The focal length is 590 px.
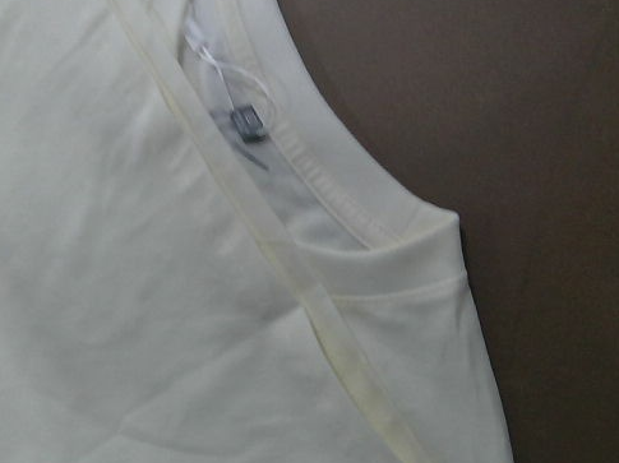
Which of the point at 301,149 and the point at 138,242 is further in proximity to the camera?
the point at 138,242

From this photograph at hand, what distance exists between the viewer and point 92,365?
27.8 cm

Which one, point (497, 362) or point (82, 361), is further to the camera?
point (82, 361)

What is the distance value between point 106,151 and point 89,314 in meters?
0.079

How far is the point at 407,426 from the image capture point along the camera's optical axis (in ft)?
0.787

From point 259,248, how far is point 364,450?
95 mm

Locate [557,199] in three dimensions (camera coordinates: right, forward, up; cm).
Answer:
(9.2, 22.5, 1.2)

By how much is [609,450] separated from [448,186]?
113 mm

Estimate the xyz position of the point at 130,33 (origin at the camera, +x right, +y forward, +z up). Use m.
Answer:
(-0.083, 0.269, 0.091)

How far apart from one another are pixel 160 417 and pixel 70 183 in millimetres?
120

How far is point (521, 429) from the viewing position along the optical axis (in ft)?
0.749

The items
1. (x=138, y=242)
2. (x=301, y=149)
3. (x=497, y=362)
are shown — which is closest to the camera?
(x=497, y=362)

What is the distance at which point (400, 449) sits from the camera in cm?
24.1

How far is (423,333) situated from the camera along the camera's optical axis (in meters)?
0.238

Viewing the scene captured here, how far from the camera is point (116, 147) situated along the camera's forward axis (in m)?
0.274

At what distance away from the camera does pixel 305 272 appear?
25.1 cm

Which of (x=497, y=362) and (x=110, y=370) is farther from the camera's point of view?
(x=110, y=370)

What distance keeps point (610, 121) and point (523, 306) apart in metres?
0.074

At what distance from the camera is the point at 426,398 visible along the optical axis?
0.780 feet

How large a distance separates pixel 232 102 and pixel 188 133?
0.025 m

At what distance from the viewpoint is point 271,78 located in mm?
253

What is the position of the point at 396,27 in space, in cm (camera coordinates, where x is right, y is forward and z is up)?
(3.5, 24.0, 8.2)

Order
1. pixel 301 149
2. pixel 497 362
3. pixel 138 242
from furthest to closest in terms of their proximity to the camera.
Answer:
pixel 138 242
pixel 301 149
pixel 497 362
